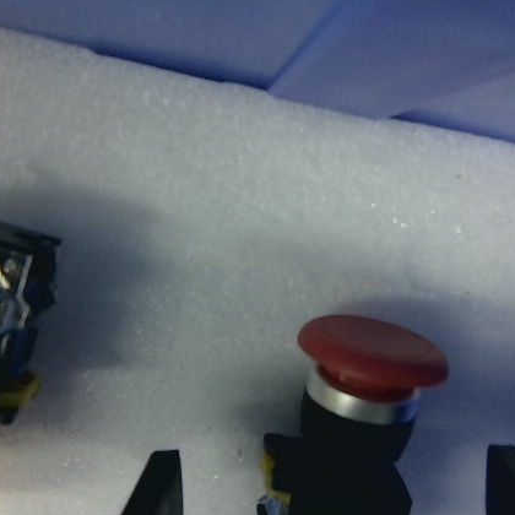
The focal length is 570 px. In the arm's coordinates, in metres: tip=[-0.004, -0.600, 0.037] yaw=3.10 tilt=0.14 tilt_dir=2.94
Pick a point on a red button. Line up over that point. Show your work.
Red button: pixel (374, 359)
Where the gripper would land: (330, 468)
Gap right in the image ~ 0.007 m
Gap up in the image ~ 0.036 m
Image right, in the arm's axes = (cos(yaw), sin(yaw)) = (cos(3.10), sin(3.10)) = (-0.999, 0.042)
Image up, in the arm's axes = (-sin(yaw), cos(yaw)) = (-0.042, -0.999)
Move = gap right * image right + gap up * image up = 0.007 * (-0.999, 0.042) + 0.036 * (-0.042, -0.999) = (-0.009, -0.036) m
Target = tip + move = (-0.004, -0.600) + (-0.009, -0.036) = (-0.013, -0.636) m
Length of the move = sqrt((-0.009)**2 + (-0.036)**2) = 0.037 m
Lined up before moving (within 0.02 m)? 0.037 >= 0.02, so no
